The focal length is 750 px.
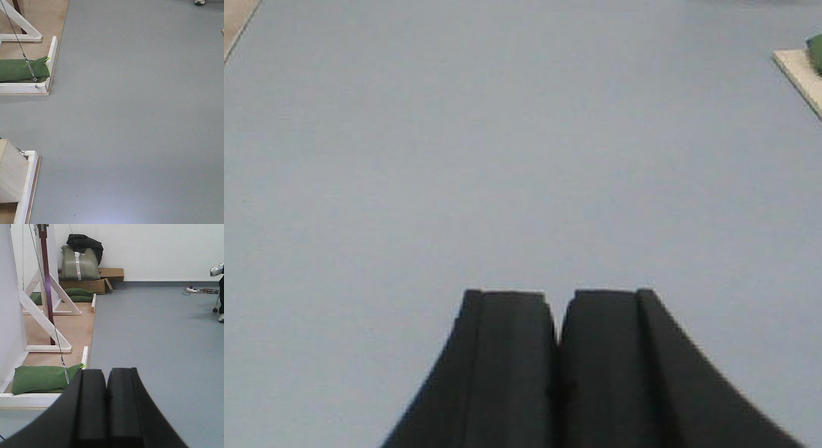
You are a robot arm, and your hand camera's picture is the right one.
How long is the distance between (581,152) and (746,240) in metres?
0.460

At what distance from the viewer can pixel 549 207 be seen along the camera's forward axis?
5.335 feet

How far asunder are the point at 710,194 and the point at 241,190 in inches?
40.31

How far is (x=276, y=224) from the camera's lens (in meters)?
1.590

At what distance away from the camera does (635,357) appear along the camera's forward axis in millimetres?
125

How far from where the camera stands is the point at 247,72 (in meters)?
2.122

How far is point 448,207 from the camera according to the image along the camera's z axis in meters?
1.628

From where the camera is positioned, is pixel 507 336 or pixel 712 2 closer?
pixel 507 336

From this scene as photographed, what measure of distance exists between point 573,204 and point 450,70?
2.323 ft

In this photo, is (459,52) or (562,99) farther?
(459,52)

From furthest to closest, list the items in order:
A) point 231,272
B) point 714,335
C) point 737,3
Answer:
point 737,3
point 231,272
point 714,335

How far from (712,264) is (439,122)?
2.618 ft

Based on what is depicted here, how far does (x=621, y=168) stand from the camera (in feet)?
5.704

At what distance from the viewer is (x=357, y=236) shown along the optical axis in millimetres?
1553

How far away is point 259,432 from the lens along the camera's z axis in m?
1.193

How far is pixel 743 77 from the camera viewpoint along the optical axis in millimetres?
2096

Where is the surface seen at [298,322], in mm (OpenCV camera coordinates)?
(-391, 170, 1369)

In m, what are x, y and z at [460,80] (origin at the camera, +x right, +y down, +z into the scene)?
(-0.174, -0.397, 2.081)

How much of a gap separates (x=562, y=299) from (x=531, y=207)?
31.3 cm

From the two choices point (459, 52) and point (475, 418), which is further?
point (459, 52)

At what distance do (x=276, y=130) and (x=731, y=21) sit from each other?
4.767 ft

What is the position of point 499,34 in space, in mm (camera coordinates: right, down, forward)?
(-73, -595, 2325)

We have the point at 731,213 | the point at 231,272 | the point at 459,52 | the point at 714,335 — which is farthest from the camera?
the point at 459,52
